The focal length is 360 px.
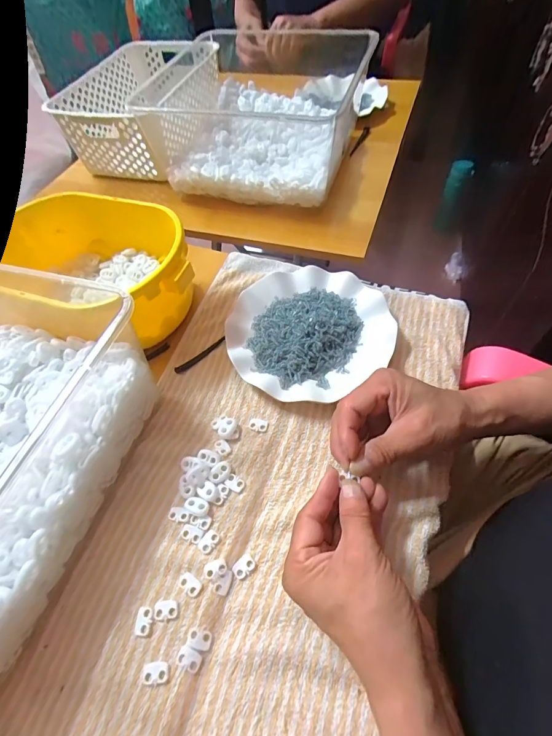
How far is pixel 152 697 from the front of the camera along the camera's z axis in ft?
0.836

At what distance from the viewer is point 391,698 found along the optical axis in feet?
0.635

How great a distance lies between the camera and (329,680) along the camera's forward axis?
251mm

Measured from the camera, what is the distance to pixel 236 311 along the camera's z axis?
421mm

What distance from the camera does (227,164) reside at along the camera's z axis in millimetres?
559

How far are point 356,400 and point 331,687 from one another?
0.665ft

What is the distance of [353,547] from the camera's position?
0.766 ft

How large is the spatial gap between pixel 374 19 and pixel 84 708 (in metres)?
1.510

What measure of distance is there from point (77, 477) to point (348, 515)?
0.686ft

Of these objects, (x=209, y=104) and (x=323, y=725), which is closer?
(x=323, y=725)

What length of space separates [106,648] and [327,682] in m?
0.168

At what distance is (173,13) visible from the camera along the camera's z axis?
1.214 m

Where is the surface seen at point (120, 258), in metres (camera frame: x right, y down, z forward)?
(-0.203, -0.142, 0.465)

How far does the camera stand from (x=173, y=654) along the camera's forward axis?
26.7cm

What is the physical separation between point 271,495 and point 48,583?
18.5 cm

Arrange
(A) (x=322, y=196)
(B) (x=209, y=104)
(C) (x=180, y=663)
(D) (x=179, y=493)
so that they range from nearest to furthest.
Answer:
(C) (x=180, y=663)
(D) (x=179, y=493)
(A) (x=322, y=196)
(B) (x=209, y=104)

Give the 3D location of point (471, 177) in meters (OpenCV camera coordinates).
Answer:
(0.627, -0.613, 1.147)

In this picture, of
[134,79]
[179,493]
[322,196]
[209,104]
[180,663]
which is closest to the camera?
[180,663]

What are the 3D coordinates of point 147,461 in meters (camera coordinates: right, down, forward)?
(-0.125, 0.091, 0.348)

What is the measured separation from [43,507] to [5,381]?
13.9 cm

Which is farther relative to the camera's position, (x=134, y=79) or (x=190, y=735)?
(x=134, y=79)

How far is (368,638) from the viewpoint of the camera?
0.675ft
